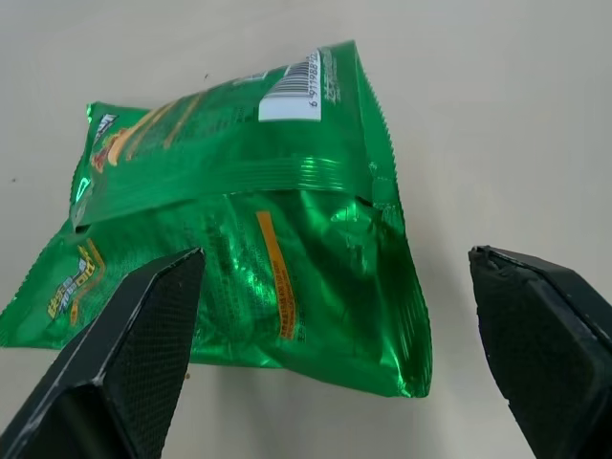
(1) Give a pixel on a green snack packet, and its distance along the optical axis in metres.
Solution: column 238, row 220, 0.11 m
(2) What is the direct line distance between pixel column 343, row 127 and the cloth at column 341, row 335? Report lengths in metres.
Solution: This photo doesn't show any cloth.
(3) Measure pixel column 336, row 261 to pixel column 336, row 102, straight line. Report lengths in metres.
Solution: Straight line: 0.06 m.
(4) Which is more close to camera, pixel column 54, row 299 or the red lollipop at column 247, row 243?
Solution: This image doesn't seem to have a red lollipop in it.
